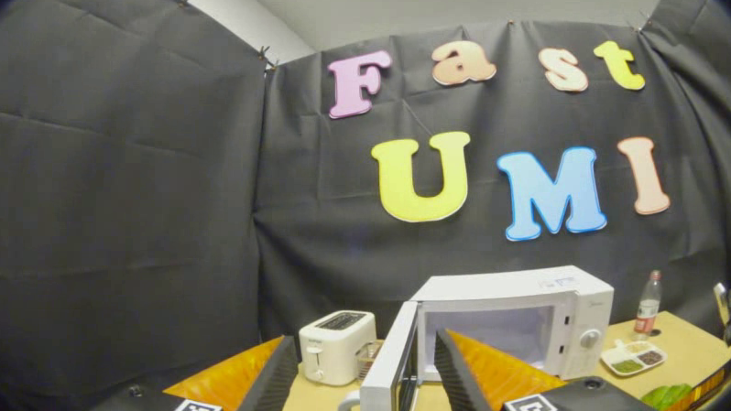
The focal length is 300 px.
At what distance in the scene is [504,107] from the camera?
0.939 meters

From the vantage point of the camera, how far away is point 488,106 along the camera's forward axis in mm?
960

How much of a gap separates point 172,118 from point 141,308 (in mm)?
713

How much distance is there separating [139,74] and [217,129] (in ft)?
1.373

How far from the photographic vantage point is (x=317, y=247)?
3.406ft

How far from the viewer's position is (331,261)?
101.7 cm

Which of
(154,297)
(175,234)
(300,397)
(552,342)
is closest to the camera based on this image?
(552,342)

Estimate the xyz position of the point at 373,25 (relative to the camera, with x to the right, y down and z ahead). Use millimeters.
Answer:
(85, -2020, 2382)

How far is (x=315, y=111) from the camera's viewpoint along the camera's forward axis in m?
1.198

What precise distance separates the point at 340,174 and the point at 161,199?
0.642m

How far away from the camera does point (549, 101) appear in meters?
0.880

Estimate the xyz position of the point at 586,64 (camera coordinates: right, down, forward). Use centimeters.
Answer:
(94.4, -67.8, 83.5)

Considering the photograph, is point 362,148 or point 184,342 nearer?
point 184,342

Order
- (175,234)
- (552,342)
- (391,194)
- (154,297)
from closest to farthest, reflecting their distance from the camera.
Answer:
(552,342) < (154,297) < (175,234) < (391,194)

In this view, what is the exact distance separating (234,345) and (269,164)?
2.708 ft

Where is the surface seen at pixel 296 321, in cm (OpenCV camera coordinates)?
(-27.2, 52.2, 105.2)

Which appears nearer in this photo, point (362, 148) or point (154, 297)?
point (154, 297)

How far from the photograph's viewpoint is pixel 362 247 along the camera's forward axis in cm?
99.5

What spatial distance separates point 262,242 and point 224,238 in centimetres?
18.9

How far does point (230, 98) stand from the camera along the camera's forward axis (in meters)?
1.091

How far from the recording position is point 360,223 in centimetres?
101.2

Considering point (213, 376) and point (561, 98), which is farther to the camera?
point (561, 98)

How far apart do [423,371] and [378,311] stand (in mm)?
404
